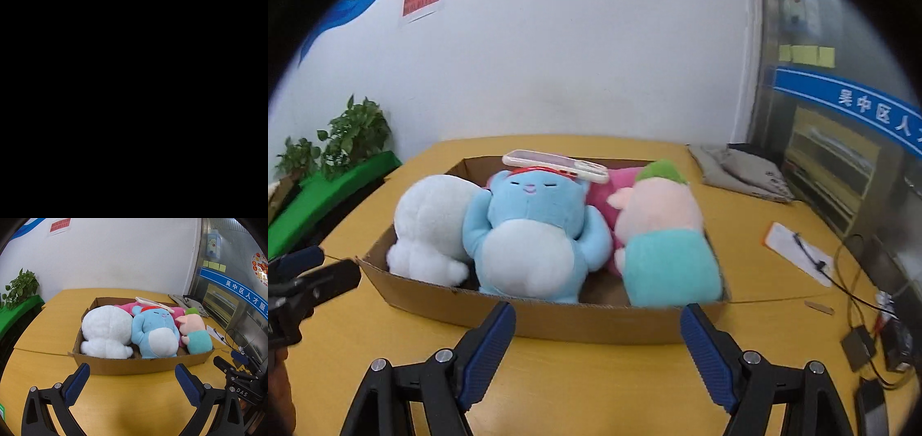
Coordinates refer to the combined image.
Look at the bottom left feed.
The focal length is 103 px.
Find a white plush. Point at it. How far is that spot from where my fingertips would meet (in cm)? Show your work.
Where the fingertips would meet: at (133, 360), depth ~ 13.1 cm
White plush: at (107, 331), depth ~ 24.2 cm
Forward = object depth - fingertip depth = 24.2 - 13.1 = 11.1 cm
Right of the fingertips ~ -6.2 cm
Down from the fingertips ~ -3.9 cm
Distance = sqrt(forward**2 + right**2 + down**2) = sqrt(11.1**2 + (-6.2)**2 + (-3.9)**2) = 13.3 cm
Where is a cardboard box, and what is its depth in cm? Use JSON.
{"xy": [138, 365], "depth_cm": 22.9}
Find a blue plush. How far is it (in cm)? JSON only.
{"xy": [155, 331], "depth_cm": 27.1}
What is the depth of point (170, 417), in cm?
18.0
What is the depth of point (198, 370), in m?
0.306
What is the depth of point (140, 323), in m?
0.287
